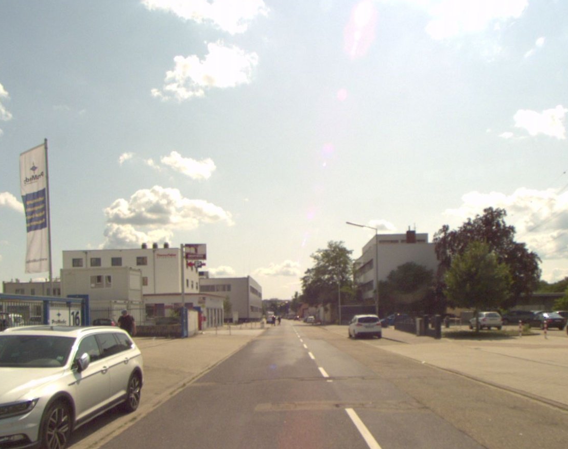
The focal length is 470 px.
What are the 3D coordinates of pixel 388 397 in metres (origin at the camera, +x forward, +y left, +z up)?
(8.32, -1.96, -3.21)

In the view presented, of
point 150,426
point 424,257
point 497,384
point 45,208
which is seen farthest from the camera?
point 424,257

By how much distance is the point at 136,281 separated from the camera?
38.2m

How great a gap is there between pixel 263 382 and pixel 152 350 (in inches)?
431

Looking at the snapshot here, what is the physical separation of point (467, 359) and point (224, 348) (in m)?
13.0

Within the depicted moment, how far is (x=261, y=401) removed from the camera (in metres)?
8.67

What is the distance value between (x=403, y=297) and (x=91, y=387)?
65.9 meters

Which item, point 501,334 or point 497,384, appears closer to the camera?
point 497,384

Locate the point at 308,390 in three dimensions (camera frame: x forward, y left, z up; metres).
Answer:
(9.20, -0.49, -3.40)

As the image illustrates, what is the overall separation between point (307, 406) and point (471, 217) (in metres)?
60.7

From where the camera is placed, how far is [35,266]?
15.2 meters

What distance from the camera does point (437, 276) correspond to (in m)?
66.8

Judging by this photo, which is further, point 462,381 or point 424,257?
point 424,257

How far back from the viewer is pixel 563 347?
17.9 meters

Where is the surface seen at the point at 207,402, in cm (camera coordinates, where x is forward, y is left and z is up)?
(888, 155, -354)

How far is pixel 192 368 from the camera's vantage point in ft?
49.0

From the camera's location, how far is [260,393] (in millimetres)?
9681

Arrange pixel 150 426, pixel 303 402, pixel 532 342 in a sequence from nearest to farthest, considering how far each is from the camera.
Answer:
1. pixel 150 426
2. pixel 303 402
3. pixel 532 342

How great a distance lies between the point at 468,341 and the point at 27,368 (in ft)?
66.8

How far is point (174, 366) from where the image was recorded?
15.1 meters

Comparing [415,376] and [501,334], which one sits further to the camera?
[501,334]

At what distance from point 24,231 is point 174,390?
871 cm

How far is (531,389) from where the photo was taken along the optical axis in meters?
9.14
